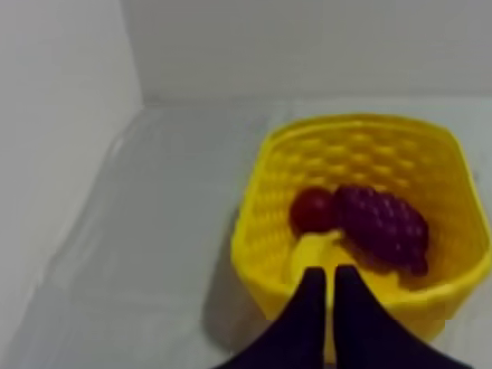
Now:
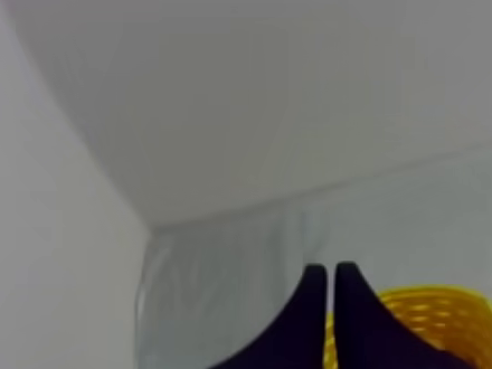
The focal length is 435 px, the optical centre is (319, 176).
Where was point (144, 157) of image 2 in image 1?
[167, 18]
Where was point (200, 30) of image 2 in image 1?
out of view
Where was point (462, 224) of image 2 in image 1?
hidden
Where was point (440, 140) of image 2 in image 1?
[428, 73]
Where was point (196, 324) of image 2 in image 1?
[156, 170]
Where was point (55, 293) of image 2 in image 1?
[49, 60]
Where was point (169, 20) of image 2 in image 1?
out of view
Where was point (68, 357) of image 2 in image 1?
[33, 113]
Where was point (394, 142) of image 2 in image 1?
[386, 62]
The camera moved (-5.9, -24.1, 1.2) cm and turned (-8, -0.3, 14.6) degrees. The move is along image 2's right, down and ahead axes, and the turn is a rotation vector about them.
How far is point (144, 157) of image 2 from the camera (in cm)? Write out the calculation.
Same point in image 1: (167, 18)
Lens distortion: too large to triangulate
Estimated depth ≈ 58.2 cm
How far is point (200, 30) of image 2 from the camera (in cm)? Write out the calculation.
Same point in image 1: out of view, so can't triangulate
Estimated depth ≈ 47.8 cm
